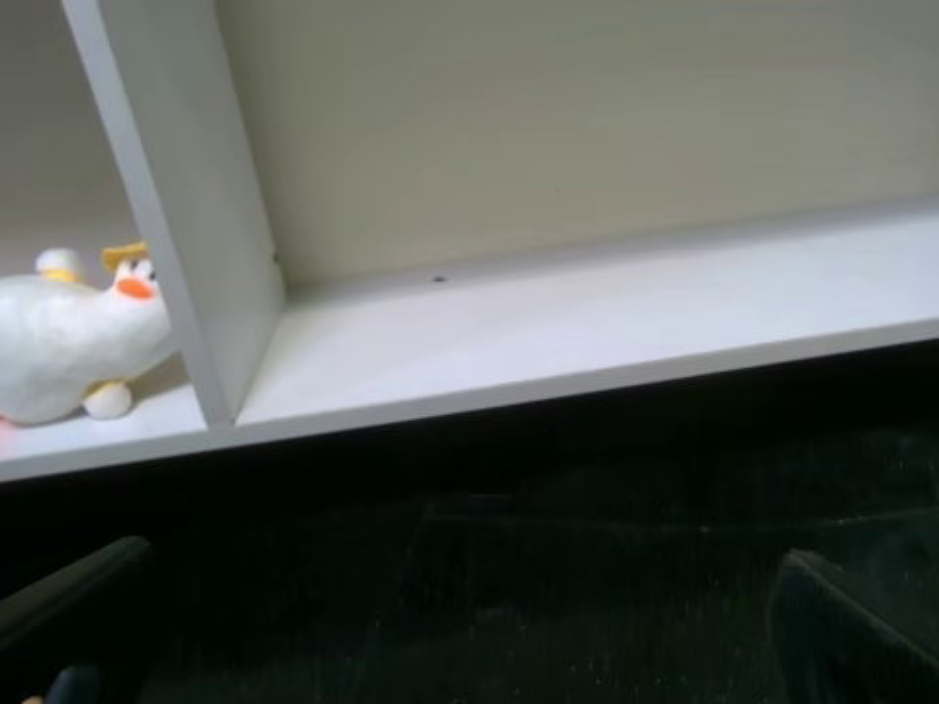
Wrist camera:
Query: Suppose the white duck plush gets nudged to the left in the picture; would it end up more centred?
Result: no
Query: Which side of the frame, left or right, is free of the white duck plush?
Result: right
